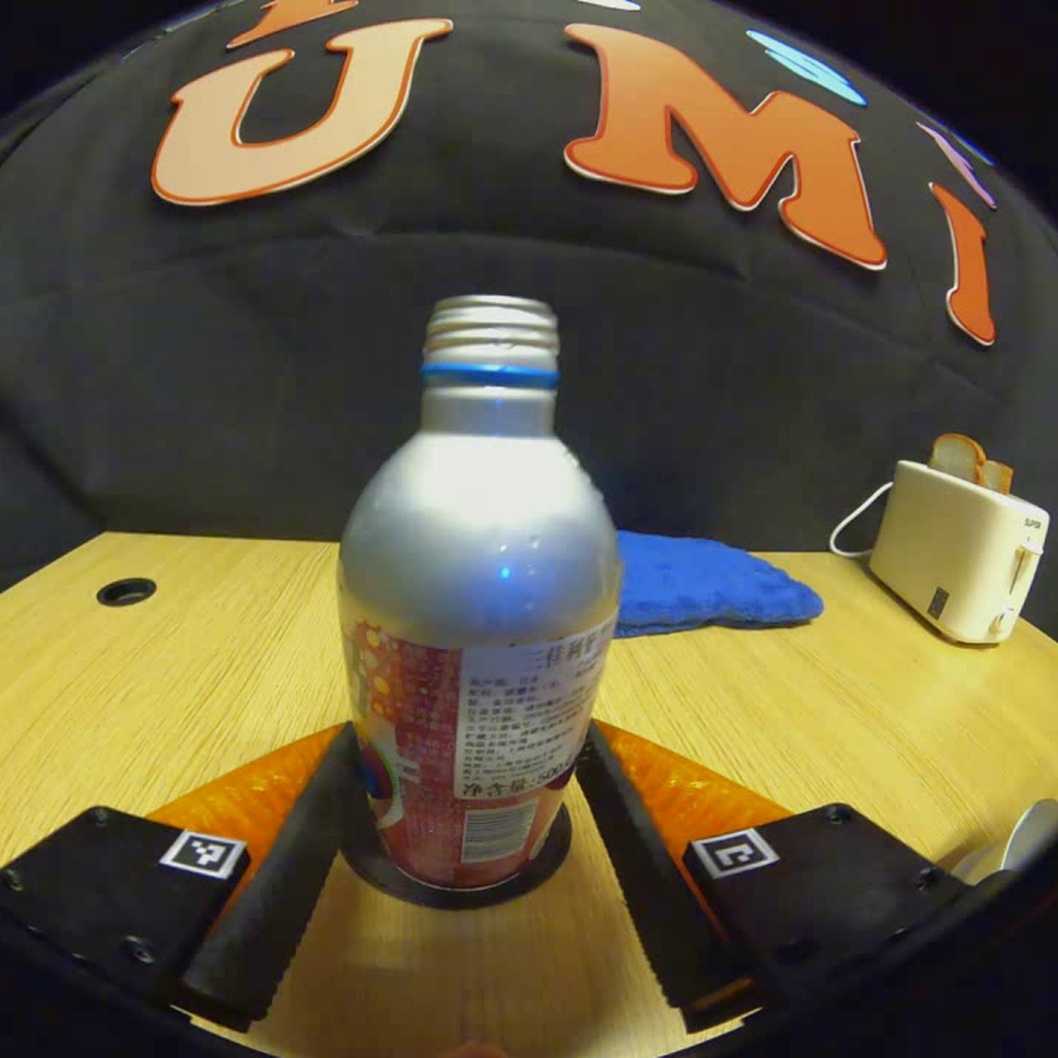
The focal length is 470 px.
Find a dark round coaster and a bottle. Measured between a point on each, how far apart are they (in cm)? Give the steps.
Dark round coaster: at (384, 877), depth ~ 12.9 cm
Bottle: at (477, 556), depth ~ 8.0 cm
Gap in the image plane ~ 14.2 cm
Depth gap = 12.9 - 8.0 = 4.9 cm
Distance = sqrt(gap in the image plane**2 + depth gap**2) = sqrt(14.2**2 + 4.9**2) = 15.0 cm
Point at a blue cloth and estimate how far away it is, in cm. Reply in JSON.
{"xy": [699, 583], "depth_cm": 32.9}
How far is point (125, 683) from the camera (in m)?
0.230
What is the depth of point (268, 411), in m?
0.399
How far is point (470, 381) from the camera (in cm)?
8.5
